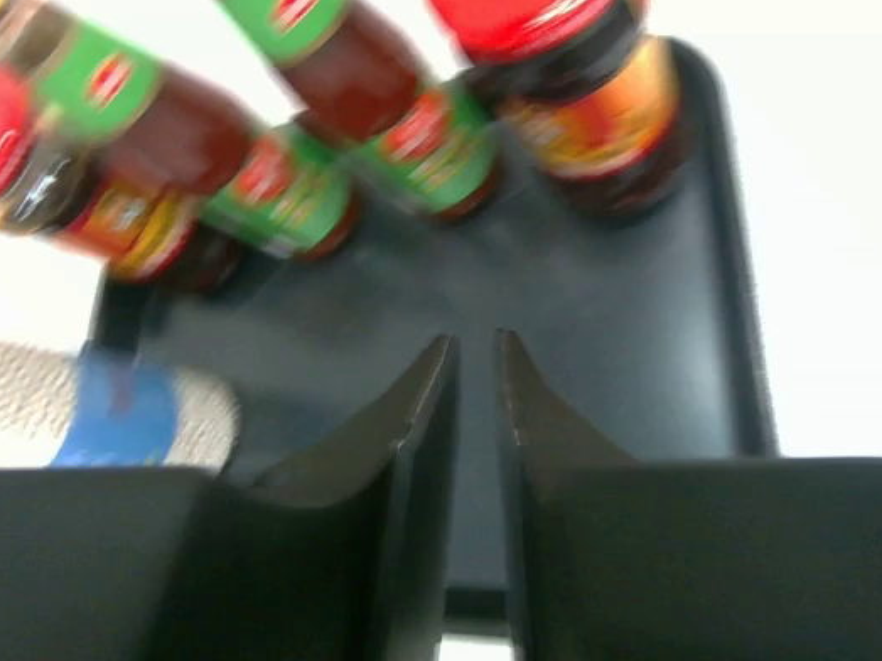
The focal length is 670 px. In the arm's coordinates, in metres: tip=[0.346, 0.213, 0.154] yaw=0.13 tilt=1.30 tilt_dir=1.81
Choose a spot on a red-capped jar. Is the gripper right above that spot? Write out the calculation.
Red-capped jar: at (564, 37)
Going straight down, the gripper lands at: (618, 431)
Offset right in the picture ≈ 0.025 m, ignoring height (the point only appears left of the landing spot because of the viewpoint)
Offset up in the picture ≈ 0.082 m
Picture right, in the arm's axes = (cos(yaw), sin(yaw)) = (cos(0.13), sin(0.13)) = (0.992, 0.130)
Picture up, in the arm's axes = (-sin(yaw), cos(yaw)) = (-0.130, 0.992)
Move = offset right × picture right + offset up × picture up = 0.025 × (0.992, 0.130) + 0.082 × (-0.130, 0.992) = (0.014, 0.085) m
Goal = tip + move = (0.346, 0.213) + (0.014, 0.085) = (0.360, 0.298) m
Distance to move = √(0.014² + 0.085²) = 0.086 m
Lined up (within 0.02 m)? 0.086 ≥ 0.02, so no
